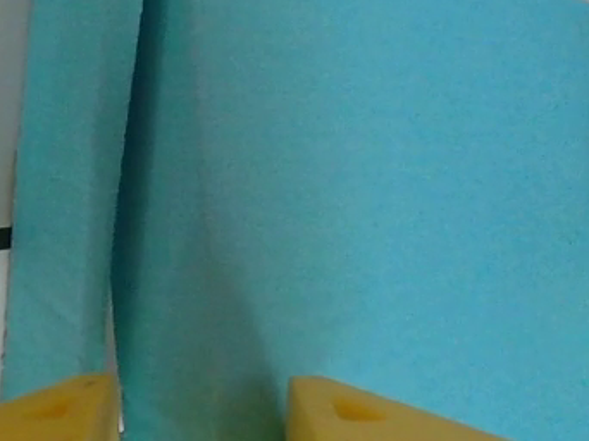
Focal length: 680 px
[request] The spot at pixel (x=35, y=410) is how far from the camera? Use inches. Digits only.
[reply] 3.1
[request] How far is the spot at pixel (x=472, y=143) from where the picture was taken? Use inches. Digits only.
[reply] 6.0
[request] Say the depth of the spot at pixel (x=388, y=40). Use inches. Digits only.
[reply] 5.1
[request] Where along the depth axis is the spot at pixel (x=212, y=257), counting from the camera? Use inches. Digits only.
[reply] 3.7
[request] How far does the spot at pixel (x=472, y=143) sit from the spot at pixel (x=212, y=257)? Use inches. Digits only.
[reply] 3.2
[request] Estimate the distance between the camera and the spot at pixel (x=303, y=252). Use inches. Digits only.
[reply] 4.3
